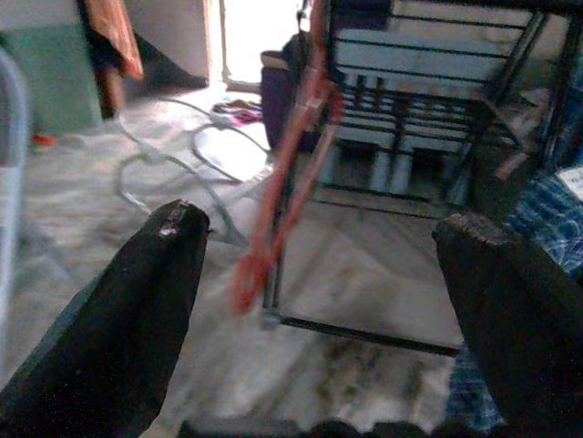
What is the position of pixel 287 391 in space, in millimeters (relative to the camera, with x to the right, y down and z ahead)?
(-11, 402, 837)

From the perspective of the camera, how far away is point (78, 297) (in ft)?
0.22

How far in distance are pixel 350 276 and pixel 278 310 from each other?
0.26 meters

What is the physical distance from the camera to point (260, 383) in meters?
0.85

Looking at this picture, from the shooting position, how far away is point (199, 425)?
0.06m

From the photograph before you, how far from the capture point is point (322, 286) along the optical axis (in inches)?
43.39

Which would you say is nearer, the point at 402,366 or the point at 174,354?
the point at 174,354

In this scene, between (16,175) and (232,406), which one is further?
(232,406)

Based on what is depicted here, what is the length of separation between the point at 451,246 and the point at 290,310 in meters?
0.97

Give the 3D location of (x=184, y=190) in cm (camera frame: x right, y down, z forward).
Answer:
(-43.4, -9.9, 148.9)

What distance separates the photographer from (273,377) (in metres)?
0.86

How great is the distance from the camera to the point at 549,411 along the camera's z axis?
0.201ft

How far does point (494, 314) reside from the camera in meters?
0.08

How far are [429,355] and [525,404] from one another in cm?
97.1

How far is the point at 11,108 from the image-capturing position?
21.80 inches

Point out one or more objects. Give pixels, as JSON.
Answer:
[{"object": "black rack", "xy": [437, 101]}, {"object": "red hanger", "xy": [287, 164]}]

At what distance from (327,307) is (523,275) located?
3.282ft

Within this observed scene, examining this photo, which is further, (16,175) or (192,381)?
(192,381)
